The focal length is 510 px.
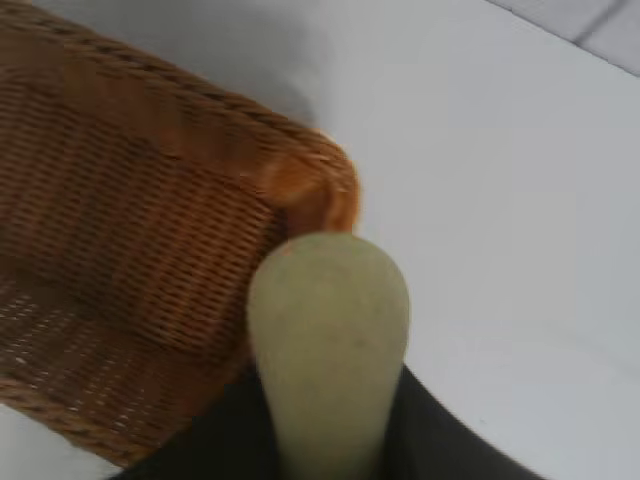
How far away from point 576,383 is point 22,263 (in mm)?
350

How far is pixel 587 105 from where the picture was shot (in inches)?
13.57

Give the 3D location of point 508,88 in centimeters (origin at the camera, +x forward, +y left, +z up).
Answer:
(34.4, -12.3, 9.4)

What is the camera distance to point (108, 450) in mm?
239

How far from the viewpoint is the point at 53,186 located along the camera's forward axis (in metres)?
0.324

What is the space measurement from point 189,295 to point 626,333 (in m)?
0.274

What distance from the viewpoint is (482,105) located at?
1.124 ft

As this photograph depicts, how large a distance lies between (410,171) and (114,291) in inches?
7.95

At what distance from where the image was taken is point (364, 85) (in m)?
0.343

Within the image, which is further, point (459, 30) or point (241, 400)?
point (459, 30)

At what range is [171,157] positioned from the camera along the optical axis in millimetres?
321

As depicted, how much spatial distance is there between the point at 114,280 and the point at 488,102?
0.266 metres

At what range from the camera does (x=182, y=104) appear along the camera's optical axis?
0.277 meters

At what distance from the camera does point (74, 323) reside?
0.300 m

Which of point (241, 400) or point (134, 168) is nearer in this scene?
point (241, 400)

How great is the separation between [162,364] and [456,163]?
8.71 inches

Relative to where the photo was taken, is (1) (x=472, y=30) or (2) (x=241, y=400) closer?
(2) (x=241, y=400)

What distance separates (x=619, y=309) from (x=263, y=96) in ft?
0.872

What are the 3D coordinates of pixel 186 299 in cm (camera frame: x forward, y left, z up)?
(31.7, 8.4, -4.4)

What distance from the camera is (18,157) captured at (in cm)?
32.5

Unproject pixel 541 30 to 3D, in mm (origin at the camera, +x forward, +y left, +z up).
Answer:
(352, -148, 135)
